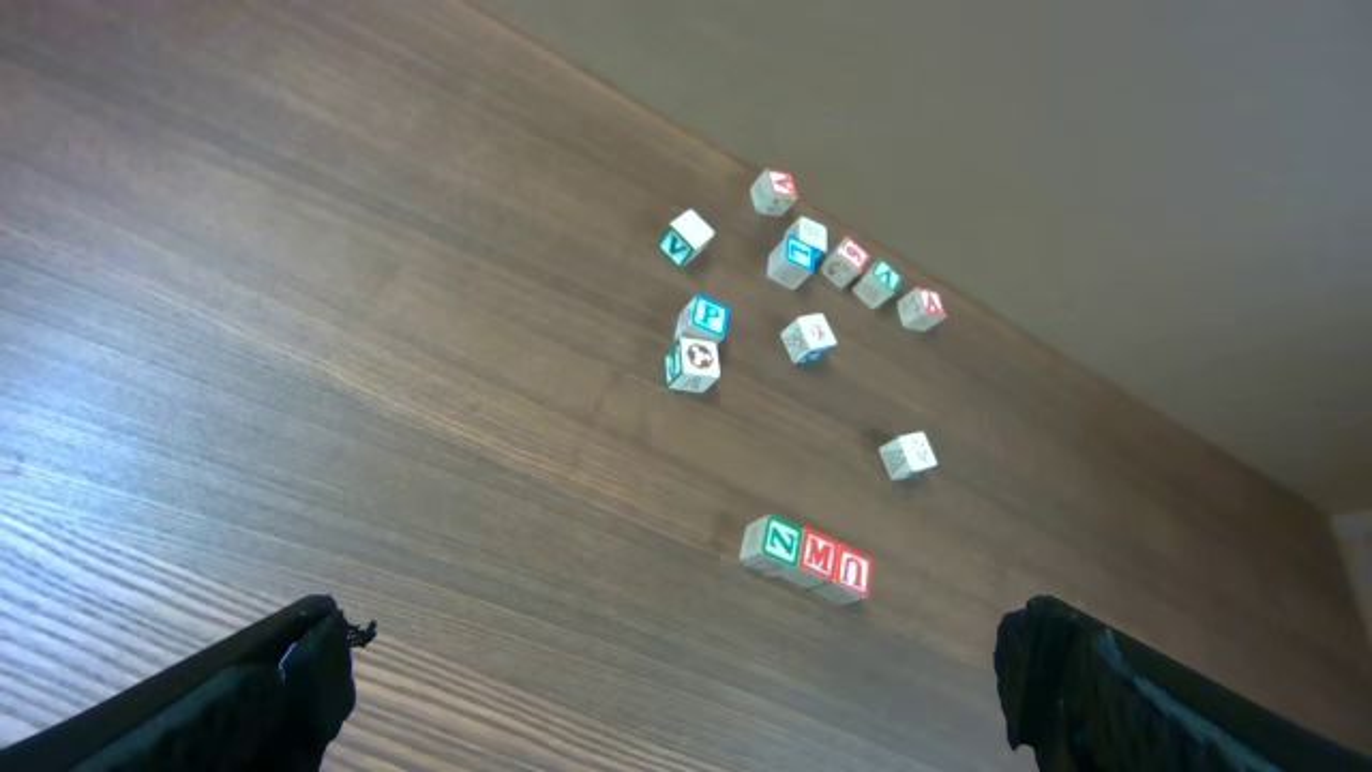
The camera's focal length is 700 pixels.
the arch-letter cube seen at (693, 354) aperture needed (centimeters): 4.0
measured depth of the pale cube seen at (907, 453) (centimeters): 56.6
